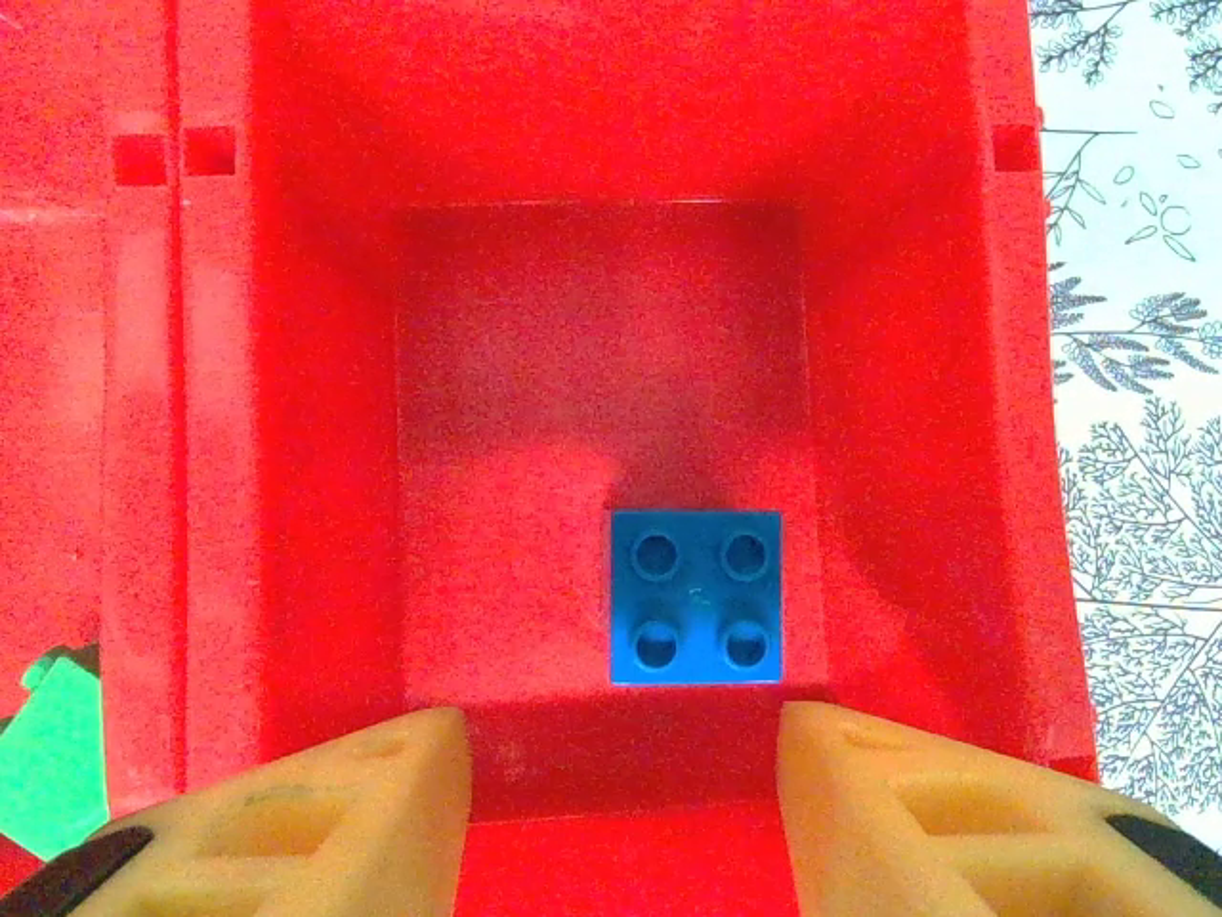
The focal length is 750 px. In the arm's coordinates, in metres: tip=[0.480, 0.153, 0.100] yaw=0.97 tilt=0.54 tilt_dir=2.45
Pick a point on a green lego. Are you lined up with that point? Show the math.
Green lego: pixel (52, 768)
Going straight down, the gripper lands at: (610, 679)
Gap right in the picture ~ -0.101 m
Gap up in the picture ~ -0.015 m
Picture right, in the arm's axes = (cos(yaw), sin(yaw)) = (cos(0.97), sin(0.97)) = (0.565, 0.825)
Picture up, in the arm's axes = (-sin(yaw), cos(yaw)) = (-0.825, 0.565)
Move = gap right * picture right + gap up * picture up = -0.101 * (0.565, 0.825) + (-0.015) * (-0.825, 0.565) = (-0.045, -0.092) m
New position = tip + move = (0.480, 0.153) + (-0.045, -0.092) = (0.435, 0.061) m
Distance to move = sqrt((-0.045)**2 + (-0.092)**2) = 0.102 m
Lined up (within 0.02 m)? 0.102 >= 0.02, so no
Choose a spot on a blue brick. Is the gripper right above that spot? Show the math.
Blue brick: pixel (694, 574)
Going straight down, the gripper lands at: (610, 679)
Gap right in the picture ~ 0.016 m
Gap up in the picture ~ 0.018 m
Picture right, in the arm's axes = (cos(yaw), sin(yaw)) = (cos(0.97), sin(0.97)) = (0.565, 0.825)
Picture up, in the arm's axes = (-sin(yaw), cos(yaw)) = (-0.825, 0.565)
Move = gap right * picture right + gap up * picture up = 0.016 * (0.565, 0.825) + 0.018 * (-0.825, 0.565) = (-0.006, 0.023) m
New position = tip + move = (0.480, 0.153) + (-0.006, 0.023) = (0.474, 0.176) m
Distance to move = sqrt((-0.006)**2 + 0.023**2) = 0.024 m
Lined up (within 0.02 m)? 0.024 >= 0.02, so no
